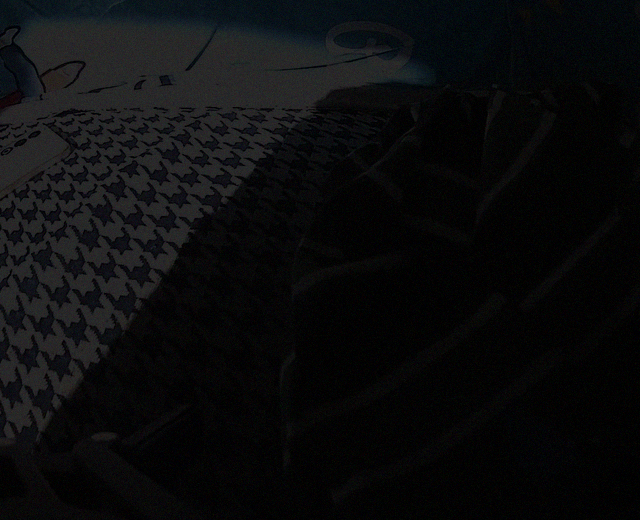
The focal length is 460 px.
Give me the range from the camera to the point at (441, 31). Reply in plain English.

That's 14.2 in.

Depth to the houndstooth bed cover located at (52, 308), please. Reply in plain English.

9.2 in.

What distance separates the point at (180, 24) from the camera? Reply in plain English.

It's 15.0 in away.

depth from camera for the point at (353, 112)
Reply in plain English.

Somewhere near 14.6 in.

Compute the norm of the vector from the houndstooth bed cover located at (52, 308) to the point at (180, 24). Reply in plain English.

About 11.4 in.

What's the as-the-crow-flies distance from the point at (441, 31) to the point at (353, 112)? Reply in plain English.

It's about 4.4 in.

